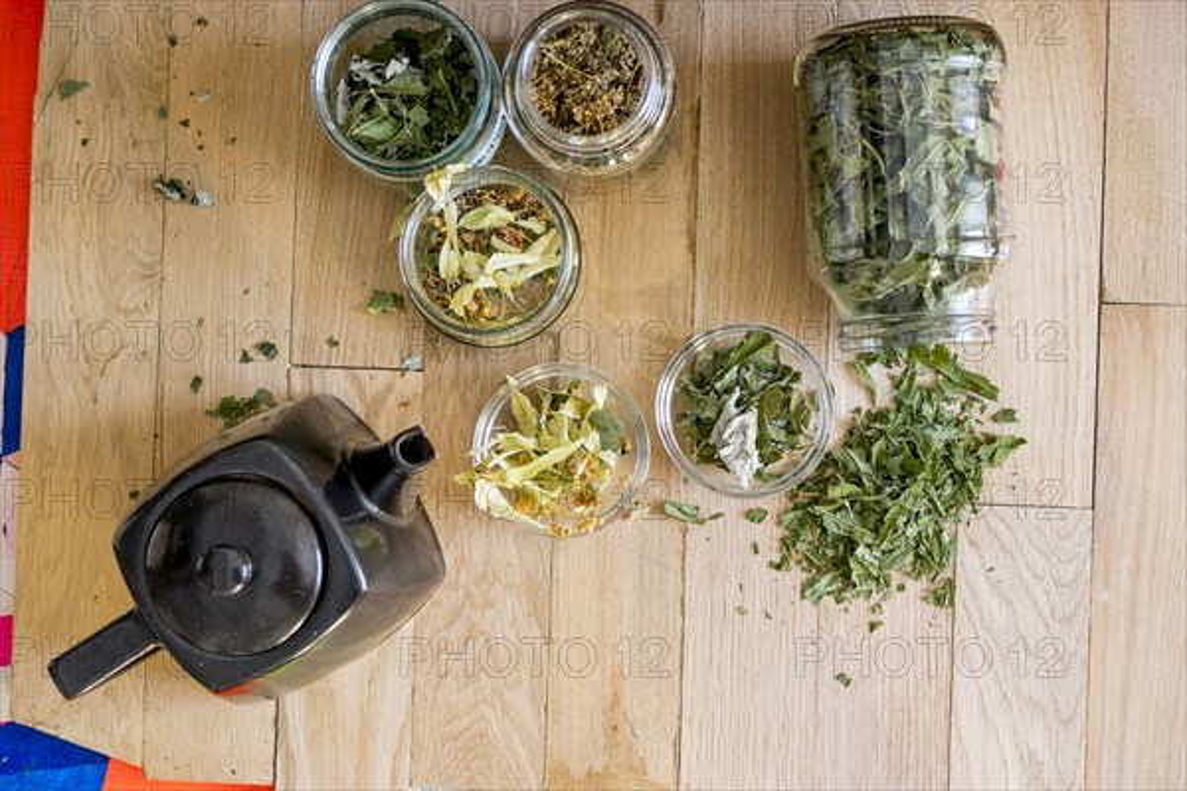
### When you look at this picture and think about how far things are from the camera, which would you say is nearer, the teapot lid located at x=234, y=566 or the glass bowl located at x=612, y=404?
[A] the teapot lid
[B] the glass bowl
[A] the teapot lid

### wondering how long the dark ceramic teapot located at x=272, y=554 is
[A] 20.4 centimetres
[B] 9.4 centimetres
[A] 20.4 centimetres

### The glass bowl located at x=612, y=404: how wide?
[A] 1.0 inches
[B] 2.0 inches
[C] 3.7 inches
[C] 3.7 inches

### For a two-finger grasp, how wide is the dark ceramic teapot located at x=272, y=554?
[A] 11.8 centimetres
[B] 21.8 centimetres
[A] 11.8 centimetres

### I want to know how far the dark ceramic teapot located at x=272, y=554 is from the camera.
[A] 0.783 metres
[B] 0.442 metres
[A] 0.783 metres

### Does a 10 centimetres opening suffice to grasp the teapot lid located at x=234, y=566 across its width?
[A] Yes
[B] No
[A] Yes

